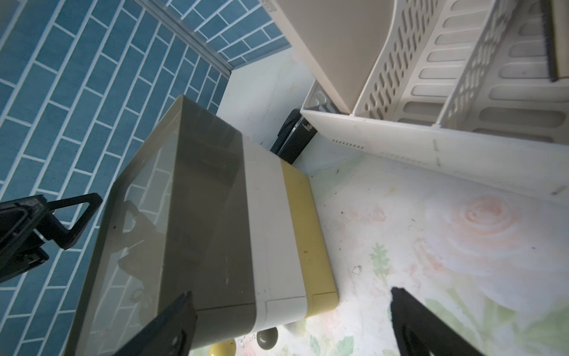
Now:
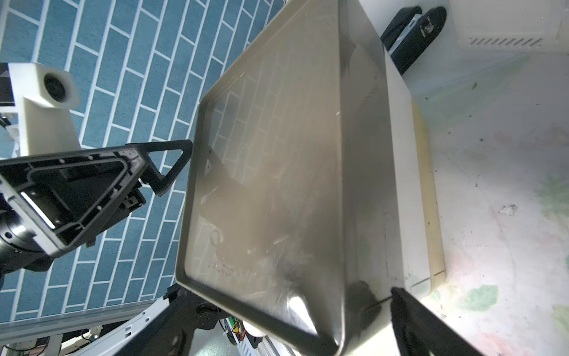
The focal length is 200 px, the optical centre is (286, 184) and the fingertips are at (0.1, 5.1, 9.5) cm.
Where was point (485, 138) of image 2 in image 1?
[343, 211]
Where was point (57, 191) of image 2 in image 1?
out of view
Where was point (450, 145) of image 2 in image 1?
[325, 215]
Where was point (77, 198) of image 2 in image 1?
out of view
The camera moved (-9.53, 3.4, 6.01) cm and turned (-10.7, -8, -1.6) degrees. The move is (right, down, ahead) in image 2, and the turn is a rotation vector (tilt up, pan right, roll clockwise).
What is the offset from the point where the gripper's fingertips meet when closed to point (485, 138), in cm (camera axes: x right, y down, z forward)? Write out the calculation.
Match in image 1: (343, 211)
Lens distortion: small
Corrected for the turn = (343, 211) rotated by (10.7, 8, 1.6) degrees = (374, 176)
Parallax in x = 374 - 485 = -111 px
Pixels from centre = 374 - 286 = 88 px
Depth = (focal length * move right - pixels from centre * move ahead) / parallax = (200 * (-9.53) - 88 * 6.01) / (-111) = (-1906 - 528.88) / (-111) = -2434.88 / (-111) = 21.9 cm
Right of the camera ≈ 21.7 cm
Down from the camera ≈ -4.7 cm
Offset = (right, down, depth) - fingertips = (21.7, -4.7, 21.9) - (0.1, 5.1, 9.5) = (21.6, -9.8, 12.4) cm
Would the fingertips close on that exact spot? no
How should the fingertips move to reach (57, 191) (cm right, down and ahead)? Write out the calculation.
Match in image 1: out of view, so can't triangulate
Depth ≈ 13.2 cm
Right of the camera = (x - centre x) * depth / focal length = (57 - 286) * 13.2 / 200 = -15.1 cm
Down from the camera = (y - centre y) * depth / focal length = (191 - 184) * 13.2 / 200 = 0.5 cm
Offset = (right, down, depth) - fingertips = (-15.1, 0.5, 13.2) - (0.1, 5.1, 9.5) = (-15.2, -4.6, 3.7) cm
Would the fingertips close on that exact spot? no
